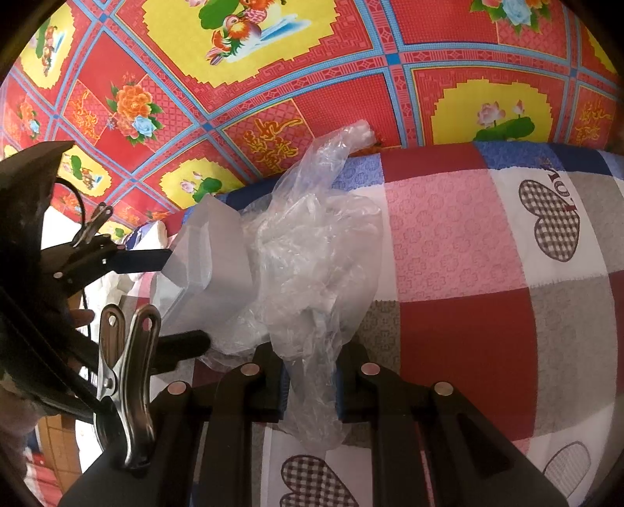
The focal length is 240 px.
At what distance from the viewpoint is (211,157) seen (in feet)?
0.632

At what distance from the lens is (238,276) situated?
118 mm

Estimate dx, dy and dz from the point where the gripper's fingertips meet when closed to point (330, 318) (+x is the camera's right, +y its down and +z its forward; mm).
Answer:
(6, -13, -29)

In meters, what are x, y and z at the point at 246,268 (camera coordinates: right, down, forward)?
(-0.035, 0.003, 0.125)

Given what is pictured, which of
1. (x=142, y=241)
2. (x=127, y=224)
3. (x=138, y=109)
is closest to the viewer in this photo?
(x=138, y=109)

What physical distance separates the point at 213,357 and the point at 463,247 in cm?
16.6

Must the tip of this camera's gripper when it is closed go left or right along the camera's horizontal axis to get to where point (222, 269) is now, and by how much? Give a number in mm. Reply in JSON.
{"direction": "left", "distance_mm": 46}

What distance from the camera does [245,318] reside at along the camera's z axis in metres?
0.126

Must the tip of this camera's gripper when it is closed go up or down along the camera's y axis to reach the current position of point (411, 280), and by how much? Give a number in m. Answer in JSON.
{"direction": "up", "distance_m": 0.027}

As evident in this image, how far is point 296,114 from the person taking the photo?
0.488ft

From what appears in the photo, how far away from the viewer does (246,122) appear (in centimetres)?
15.7

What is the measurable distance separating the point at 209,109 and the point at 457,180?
0.598ft

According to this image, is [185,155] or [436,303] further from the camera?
[185,155]

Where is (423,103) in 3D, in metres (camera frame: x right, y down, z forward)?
(0.074, -0.107, 0.123)

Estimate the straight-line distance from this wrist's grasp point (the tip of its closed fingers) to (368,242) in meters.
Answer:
0.056

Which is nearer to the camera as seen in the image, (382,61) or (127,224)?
(382,61)

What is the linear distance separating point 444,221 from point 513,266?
4.8 centimetres

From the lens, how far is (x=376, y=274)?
12.6 centimetres

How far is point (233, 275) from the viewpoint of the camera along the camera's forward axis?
4.57 inches

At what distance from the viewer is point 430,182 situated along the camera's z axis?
0.134 metres

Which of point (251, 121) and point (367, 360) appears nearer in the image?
point (367, 360)

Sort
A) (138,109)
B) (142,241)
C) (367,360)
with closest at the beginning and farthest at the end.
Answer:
(367,360) < (138,109) < (142,241)

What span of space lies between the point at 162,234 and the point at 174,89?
177 millimetres

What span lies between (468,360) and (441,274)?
0.154 feet

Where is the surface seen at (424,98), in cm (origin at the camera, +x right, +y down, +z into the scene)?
(7.4, -10.9, 11.9)

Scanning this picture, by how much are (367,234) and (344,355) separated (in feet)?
0.238

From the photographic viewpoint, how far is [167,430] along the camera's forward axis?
4.6 centimetres
